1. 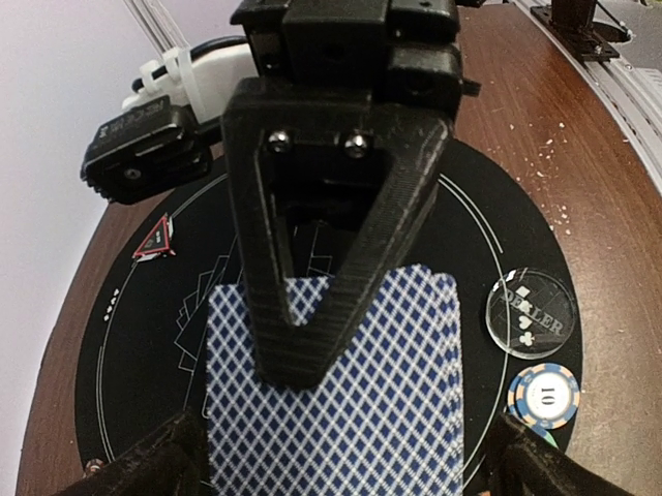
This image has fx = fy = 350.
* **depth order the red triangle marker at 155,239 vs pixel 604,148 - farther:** The red triangle marker at 155,239
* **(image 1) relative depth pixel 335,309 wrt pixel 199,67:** -3 centimetres
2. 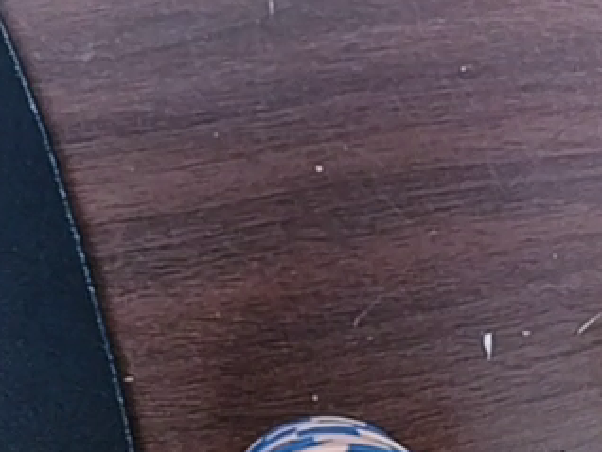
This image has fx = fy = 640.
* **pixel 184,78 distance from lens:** 13 centimetres
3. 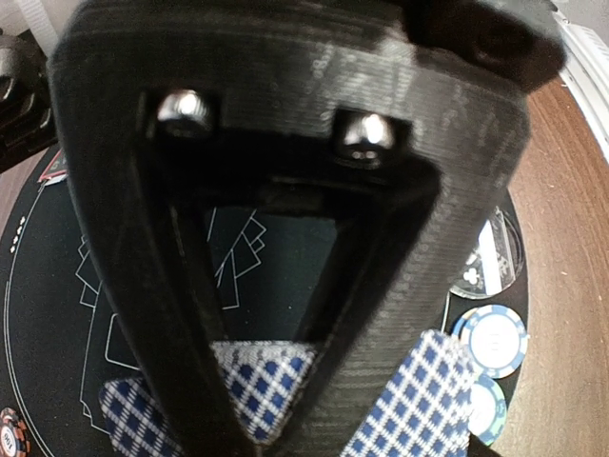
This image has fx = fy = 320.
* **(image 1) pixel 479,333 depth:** 21 centimetres
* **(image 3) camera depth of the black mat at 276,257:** 19 centimetres
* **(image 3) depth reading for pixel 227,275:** 19 centimetres
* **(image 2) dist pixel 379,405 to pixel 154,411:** 4 centimetres
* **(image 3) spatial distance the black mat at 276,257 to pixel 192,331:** 15 centimetres
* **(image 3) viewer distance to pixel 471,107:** 3 centimetres
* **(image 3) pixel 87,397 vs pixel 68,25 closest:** Pixel 68,25
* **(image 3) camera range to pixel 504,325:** 15 centimetres
